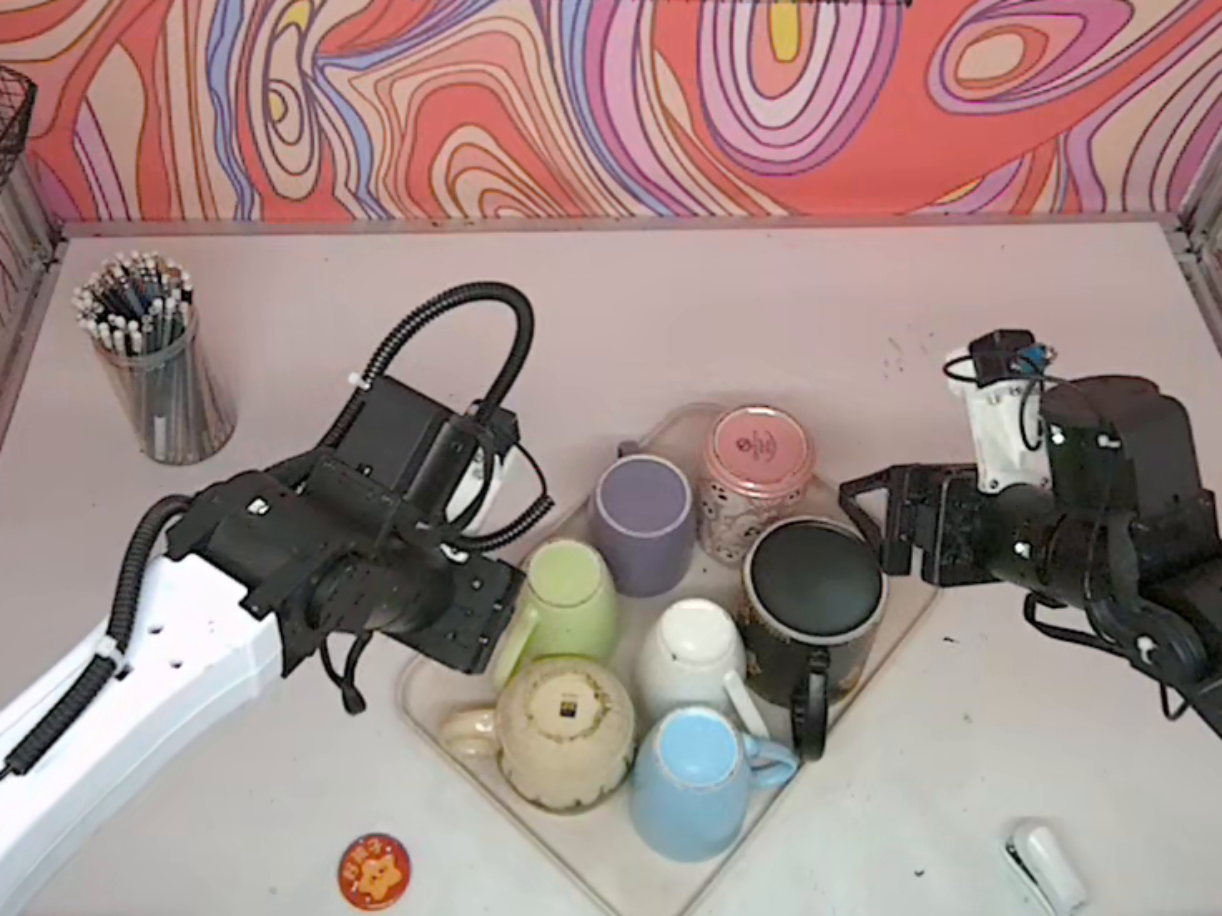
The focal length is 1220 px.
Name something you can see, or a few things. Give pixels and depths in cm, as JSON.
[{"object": "cream round mug", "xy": [561, 732], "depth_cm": 80.5}, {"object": "black mug", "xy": [808, 624], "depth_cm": 82.6}, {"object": "small white object", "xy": [1033, 847], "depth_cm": 81.9}, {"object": "metal pen holder cup", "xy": [177, 406], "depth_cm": 100.8}, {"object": "pink patterned mug", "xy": [755, 459], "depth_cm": 91.9}, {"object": "white mug", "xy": [692, 654], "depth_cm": 82.2}]
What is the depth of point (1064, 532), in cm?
64.5
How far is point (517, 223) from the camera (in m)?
1.27
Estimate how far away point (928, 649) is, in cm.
94.3
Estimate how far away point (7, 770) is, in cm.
44.7
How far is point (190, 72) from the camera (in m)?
1.13
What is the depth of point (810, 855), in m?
0.85
